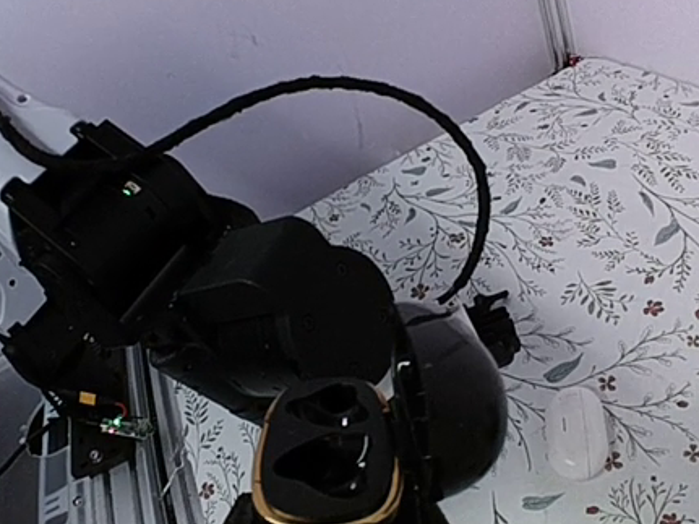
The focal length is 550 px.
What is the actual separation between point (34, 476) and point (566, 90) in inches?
31.02

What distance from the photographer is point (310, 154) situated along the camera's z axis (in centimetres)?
73.2

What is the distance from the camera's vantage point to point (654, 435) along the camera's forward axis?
0.314 metres

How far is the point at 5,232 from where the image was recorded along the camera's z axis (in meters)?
0.218

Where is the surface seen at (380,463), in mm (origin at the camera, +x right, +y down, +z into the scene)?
(5, 31, 81)

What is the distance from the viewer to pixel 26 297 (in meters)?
0.413

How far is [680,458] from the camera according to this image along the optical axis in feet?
0.968

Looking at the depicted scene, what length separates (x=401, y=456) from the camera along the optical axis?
3.35 inches

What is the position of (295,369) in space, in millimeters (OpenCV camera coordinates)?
(-18, 37, 188)

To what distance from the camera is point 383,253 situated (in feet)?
1.835

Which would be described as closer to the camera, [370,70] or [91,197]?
[91,197]

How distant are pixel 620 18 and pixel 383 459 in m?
0.766

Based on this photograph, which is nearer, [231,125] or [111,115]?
[111,115]

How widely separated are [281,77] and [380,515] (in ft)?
2.150

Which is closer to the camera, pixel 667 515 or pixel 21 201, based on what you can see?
pixel 21 201

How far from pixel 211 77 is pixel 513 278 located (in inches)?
16.59

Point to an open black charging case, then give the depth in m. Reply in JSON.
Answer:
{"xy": [326, 471], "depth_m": 0.085}

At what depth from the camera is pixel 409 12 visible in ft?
2.244
